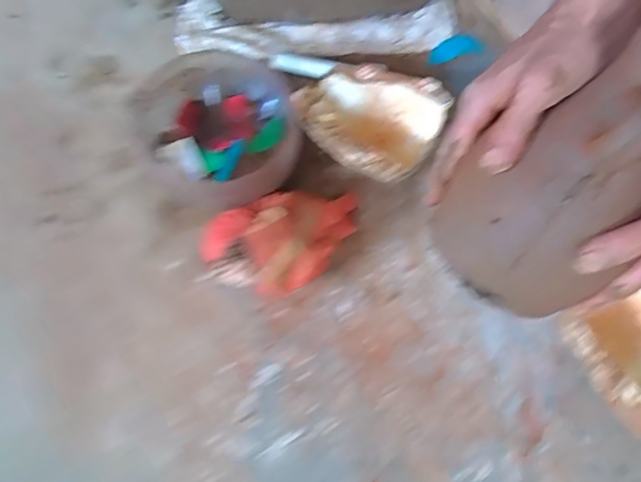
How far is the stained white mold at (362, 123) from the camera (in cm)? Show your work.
Endpoints: (290, 99), (453, 99)
Physical size ≈ 27.4 cm
Apparent size = 453 - 290 = 163 px
Focal length ≈ 510 px
Depth = focal length × physical size / apparent size = 510 × 27.4 / 163 = 85.7 cm
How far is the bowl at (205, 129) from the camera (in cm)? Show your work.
Endpoints: (134, 129), (301, 130)
Physical size ≈ 26.9 cm
Apparent size = √((301 - 134)² + (130 - 129)²) = 167 px
Depth = focal length × physical size / apparent size = 510 × 26.9 / 167 = 82.1 cm
